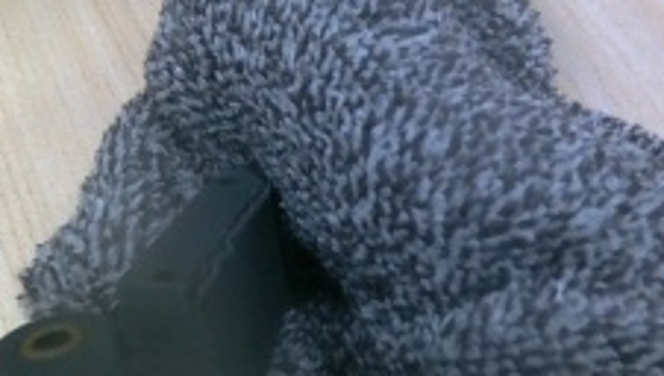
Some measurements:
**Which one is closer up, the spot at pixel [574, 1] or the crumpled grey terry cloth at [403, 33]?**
The crumpled grey terry cloth at [403, 33]

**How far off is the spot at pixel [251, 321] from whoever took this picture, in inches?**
3.2 inches

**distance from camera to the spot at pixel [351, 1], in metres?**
0.090 metres

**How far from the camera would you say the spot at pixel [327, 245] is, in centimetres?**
8.5 centimetres

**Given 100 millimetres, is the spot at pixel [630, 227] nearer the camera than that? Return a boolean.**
True

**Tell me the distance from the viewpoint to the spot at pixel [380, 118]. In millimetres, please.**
81 millimetres

